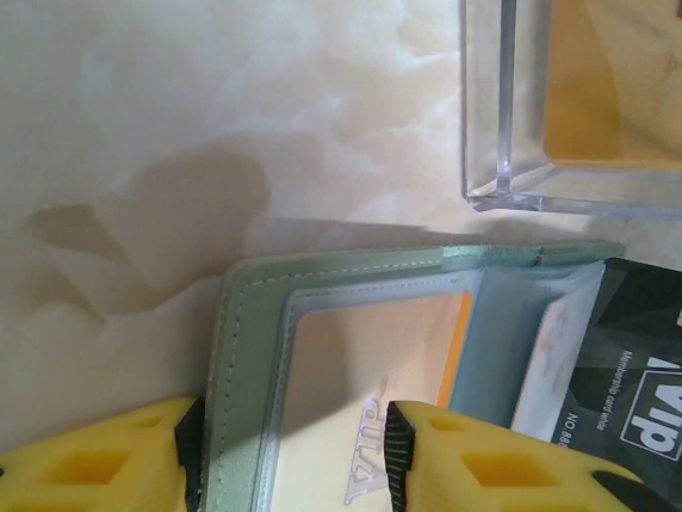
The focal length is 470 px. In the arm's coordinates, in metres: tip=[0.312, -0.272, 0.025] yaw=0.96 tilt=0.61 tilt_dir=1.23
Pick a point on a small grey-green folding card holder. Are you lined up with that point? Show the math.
Small grey-green folding card holder: pixel (246, 318)
Spot straight below the gripper: (293, 418)
Offset right in the image ~ -0.010 m
Offset up in the image ~ 0.025 m
Image right, in the arm's axes = (cos(yaw), sin(yaw)) = (cos(0.96), sin(0.96)) = (0.574, 0.819)
Image up, in the arm's axes = (-sin(yaw), cos(yaw)) = (-0.819, 0.574)
Move = offset right * image right + offset up * image up = -0.010 * (0.574, 0.819) + 0.025 * (-0.819, 0.574) = (-0.026, 0.006) m
New position = tip + move = (0.312, -0.272) + (-0.026, 0.006) = (0.286, -0.266) m
Length of the move = sqrt((-0.026)**2 + 0.006**2) = 0.027 m
Lined up (within 0.02 m)? 0.027 >= 0.02, so no
